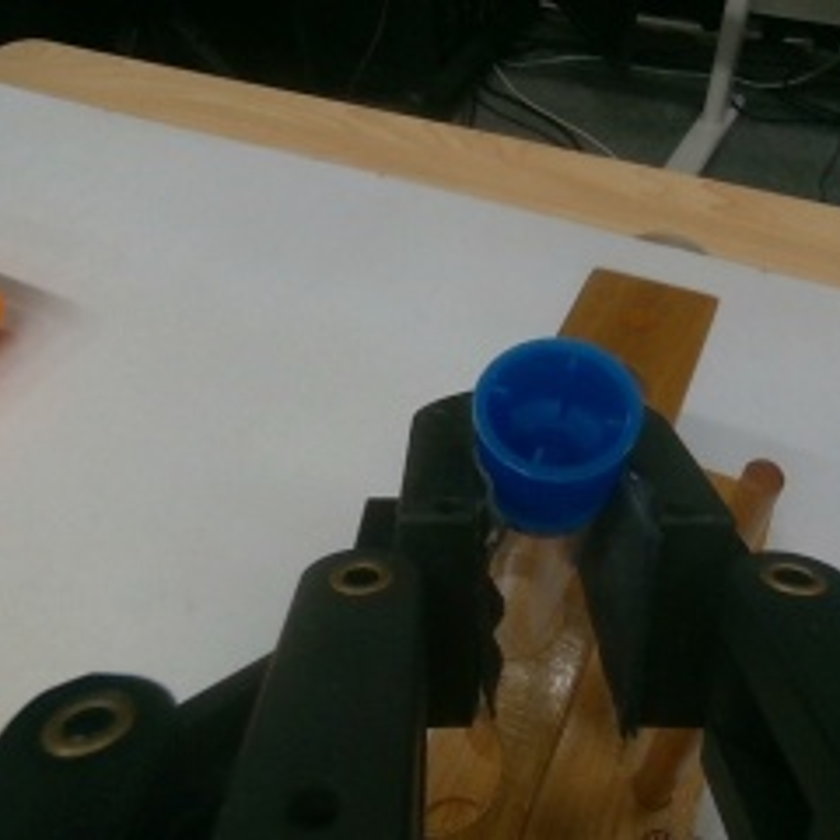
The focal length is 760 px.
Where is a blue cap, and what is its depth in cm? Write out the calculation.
Pixel: (558, 400)
Edges: (558, 341), (558, 533)
Span in pixels = 533 - 341 = 192 px
Actual span ≈ 2.2 cm
Depth = focal length * actual span / span in pixels = 760 * 2.2 / 192 = 8.7 cm
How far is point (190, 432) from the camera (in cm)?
29.0
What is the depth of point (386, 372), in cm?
30.8
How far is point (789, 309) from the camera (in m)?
0.324
